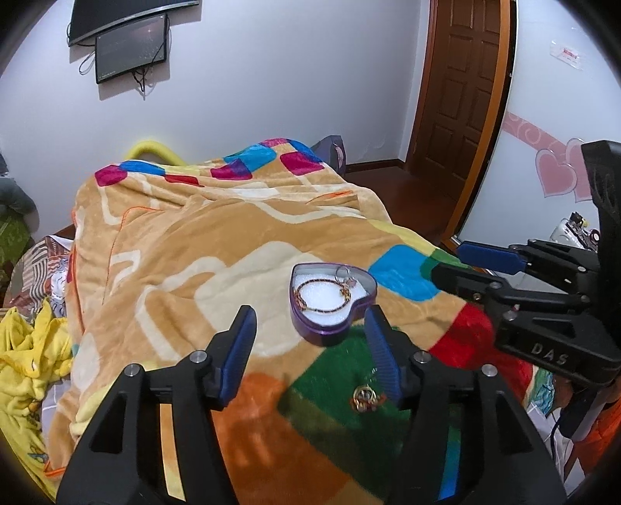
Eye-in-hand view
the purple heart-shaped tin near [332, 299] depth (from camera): 10.2 inches
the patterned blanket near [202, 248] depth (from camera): 12.2 inches
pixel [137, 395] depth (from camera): 2.0 inches
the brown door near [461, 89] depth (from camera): 47.8 inches
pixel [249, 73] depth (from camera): 40.8 inches
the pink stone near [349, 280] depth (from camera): 10.9 inches
